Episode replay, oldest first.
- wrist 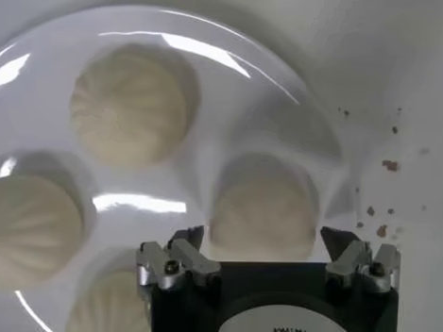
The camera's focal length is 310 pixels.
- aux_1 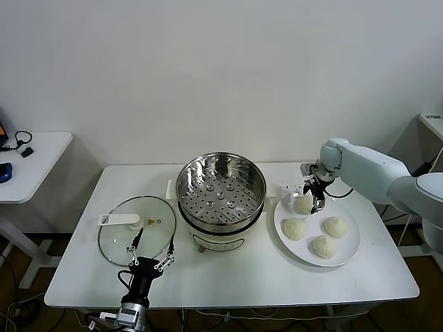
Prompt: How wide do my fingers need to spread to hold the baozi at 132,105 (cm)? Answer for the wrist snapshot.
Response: That'd be about 8.4 centimeters.

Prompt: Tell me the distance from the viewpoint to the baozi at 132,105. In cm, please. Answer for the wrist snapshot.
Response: The depth is 19.6 centimeters.

